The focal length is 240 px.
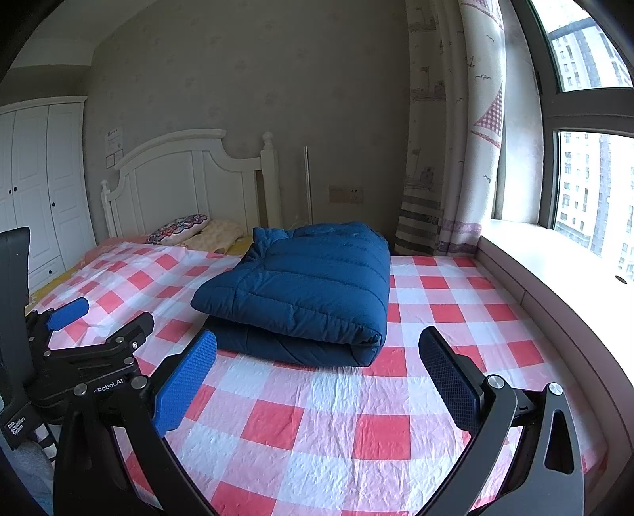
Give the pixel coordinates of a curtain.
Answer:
(448, 159)

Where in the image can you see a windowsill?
[555, 274]

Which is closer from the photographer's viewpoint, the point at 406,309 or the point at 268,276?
the point at 268,276

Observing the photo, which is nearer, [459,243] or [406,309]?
[406,309]

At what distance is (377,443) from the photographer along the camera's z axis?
0.648 feet

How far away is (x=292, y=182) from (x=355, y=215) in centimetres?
37.5

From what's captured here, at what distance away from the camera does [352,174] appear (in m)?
1.182

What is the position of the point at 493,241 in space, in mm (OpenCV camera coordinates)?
(437, -51, 498)

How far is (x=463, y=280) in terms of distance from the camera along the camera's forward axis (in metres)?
0.476

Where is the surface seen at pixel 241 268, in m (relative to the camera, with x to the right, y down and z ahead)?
(-0.115, 0.011, 0.349)

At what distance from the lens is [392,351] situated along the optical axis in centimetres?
32.2

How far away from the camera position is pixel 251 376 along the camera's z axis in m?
0.291

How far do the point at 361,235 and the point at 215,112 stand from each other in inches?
47.91

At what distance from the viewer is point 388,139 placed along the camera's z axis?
3.536ft

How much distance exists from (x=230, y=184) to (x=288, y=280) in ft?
3.676

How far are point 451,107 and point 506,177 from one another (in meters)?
0.322

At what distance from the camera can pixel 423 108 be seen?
762 mm

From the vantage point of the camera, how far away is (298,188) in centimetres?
124.4

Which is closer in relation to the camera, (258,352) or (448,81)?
(258,352)
